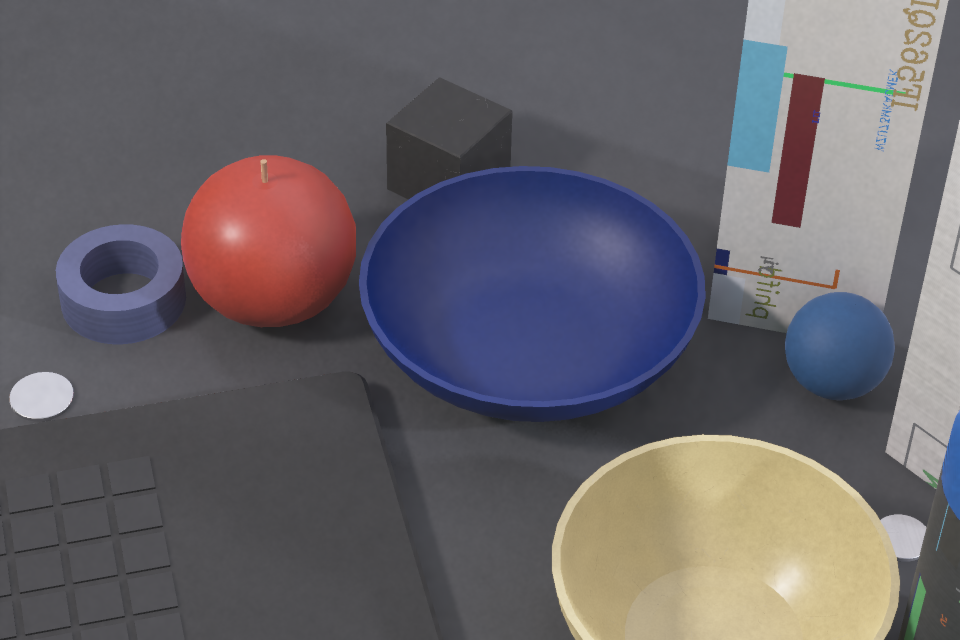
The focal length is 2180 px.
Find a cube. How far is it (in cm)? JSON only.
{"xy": [445, 138], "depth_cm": 91.8}
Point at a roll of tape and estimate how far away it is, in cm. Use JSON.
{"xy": [129, 308], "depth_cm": 87.1}
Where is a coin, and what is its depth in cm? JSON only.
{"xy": [905, 536], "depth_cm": 81.7}
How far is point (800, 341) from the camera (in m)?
0.847
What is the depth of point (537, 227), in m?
0.915
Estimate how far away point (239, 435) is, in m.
0.833
